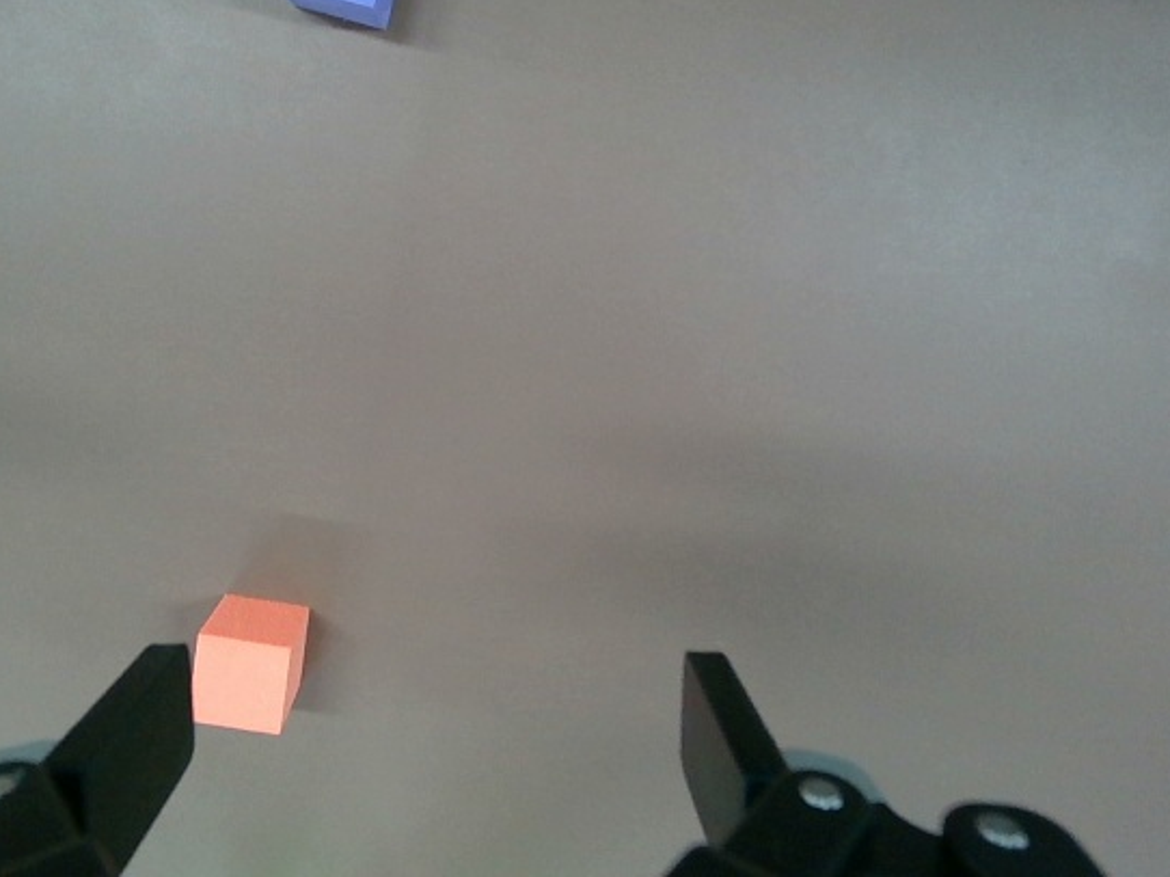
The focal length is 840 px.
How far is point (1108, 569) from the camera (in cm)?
59.5
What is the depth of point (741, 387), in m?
0.565
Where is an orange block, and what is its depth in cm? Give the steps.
Pixel: (247, 666)
Edge pixels: (237, 729), (258, 598)
Span in pixels = sqrt((258 - 237)**2 + (729 - 598)**2) = 133 px
Real span ~ 8.3 cm
Distance from the camera = focal length * real span / span in pixels = 840 * 8.3 / 133 = 52.4 cm
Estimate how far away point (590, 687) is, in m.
0.604
